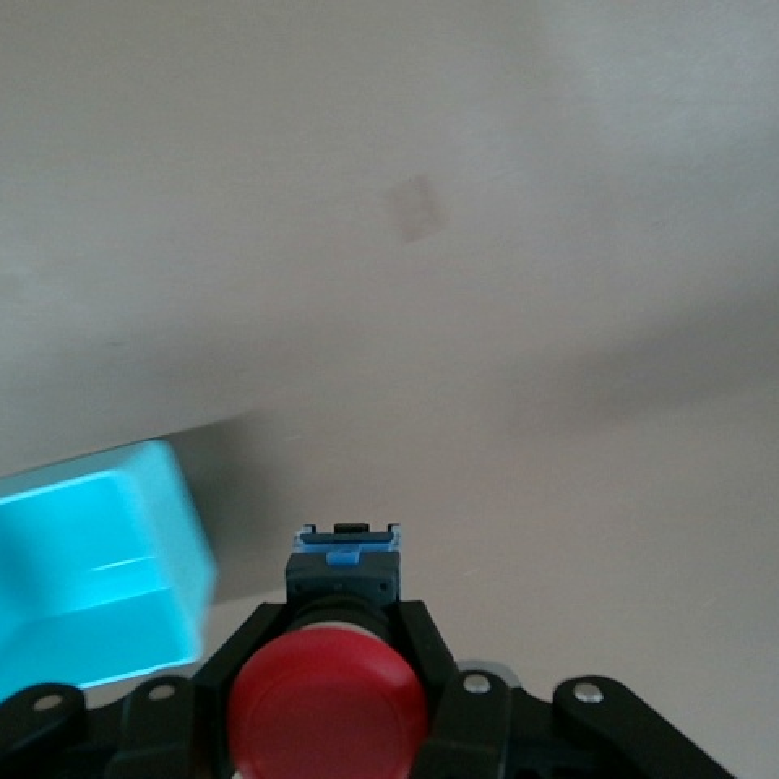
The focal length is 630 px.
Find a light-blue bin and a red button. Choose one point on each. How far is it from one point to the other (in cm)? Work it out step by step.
Light-blue bin: at (64, 572), depth ≈ 37.5 cm
Red button: at (328, 705), depth ≈ 11.2 cm
Gap across the image ≈ 18.8 cm
Depth gap = 37.5 - 11.2 = 26.3 cm
Straight-line distance = √(gap across the image² + depth gap²) = √(18.8² + 26.3²) = 32.3 cm
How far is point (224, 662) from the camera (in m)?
0.130
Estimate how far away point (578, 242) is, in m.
0.332
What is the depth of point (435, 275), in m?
0.335
